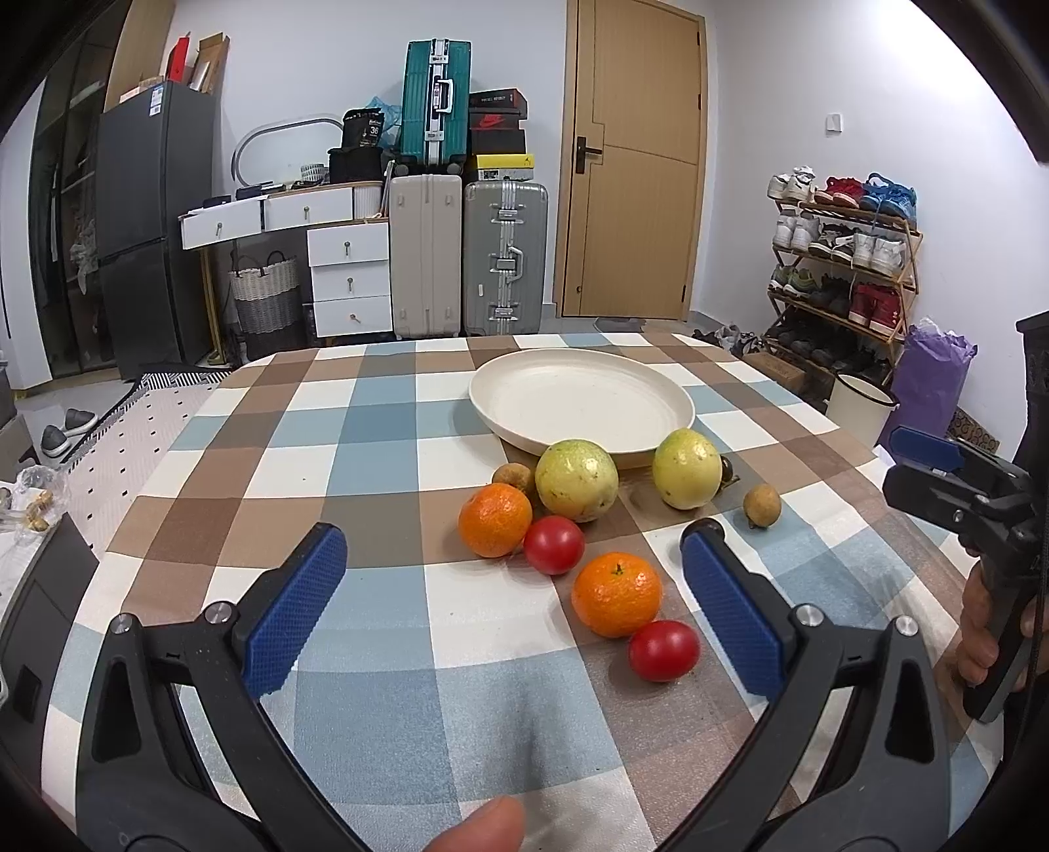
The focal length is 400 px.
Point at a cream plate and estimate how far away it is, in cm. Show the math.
Location: (537, 398)
Edges: (469, 389), (693, 420)
Size in the image = √((693 - 469)² + (420 - 389)²) = 226 px
True size ≈ 23.2 cm
Depth = focal length × true size / size in the image = 400 × 23.2 / 226 = 41.1 cm
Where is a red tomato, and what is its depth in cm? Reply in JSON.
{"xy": [555, 545], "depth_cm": 23.1}
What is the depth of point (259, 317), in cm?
180.4
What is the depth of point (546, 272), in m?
2.559
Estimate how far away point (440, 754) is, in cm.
13.4
